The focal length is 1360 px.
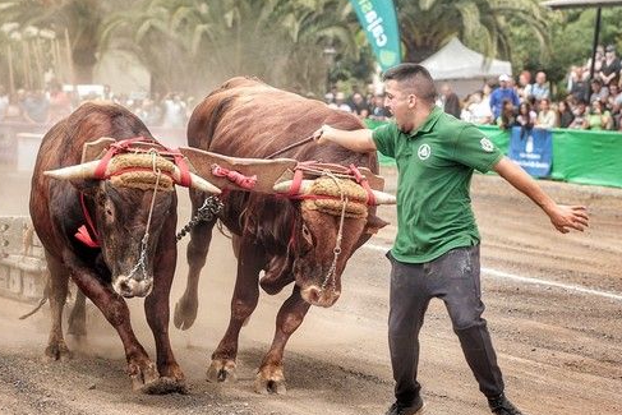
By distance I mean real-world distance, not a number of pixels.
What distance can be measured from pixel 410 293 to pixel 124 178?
1870mm

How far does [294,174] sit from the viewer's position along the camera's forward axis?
27.5ft

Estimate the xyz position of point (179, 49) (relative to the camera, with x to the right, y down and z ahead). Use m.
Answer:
(-3.91, -4.70, 40.45)

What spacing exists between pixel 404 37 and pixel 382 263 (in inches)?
925

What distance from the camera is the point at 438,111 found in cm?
741

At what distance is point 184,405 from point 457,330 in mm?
1843

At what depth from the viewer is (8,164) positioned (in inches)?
1203

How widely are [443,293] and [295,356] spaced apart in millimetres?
2978

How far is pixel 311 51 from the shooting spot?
3946 centimetres

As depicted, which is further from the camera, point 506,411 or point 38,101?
point 38,101

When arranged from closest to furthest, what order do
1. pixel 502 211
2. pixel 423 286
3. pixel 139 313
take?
1. pixel 423 286
2. pixel 139 313
3. pixel 502 211

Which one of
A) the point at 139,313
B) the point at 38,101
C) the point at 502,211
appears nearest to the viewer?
the point at 139,313

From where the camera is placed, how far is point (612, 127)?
24677mm

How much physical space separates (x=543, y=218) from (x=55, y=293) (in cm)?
1195

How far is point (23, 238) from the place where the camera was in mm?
11891

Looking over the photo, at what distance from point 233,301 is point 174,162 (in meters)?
1.26

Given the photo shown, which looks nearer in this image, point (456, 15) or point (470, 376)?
point (470, 376)

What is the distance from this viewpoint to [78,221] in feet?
28.8

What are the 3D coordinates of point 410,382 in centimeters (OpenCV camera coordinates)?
(56, 98, 759)

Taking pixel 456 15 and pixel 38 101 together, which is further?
pixel 456 15

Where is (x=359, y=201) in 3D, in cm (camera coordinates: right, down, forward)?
(29, -4, 822)

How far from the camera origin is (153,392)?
8.36 m

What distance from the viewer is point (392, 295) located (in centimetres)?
753
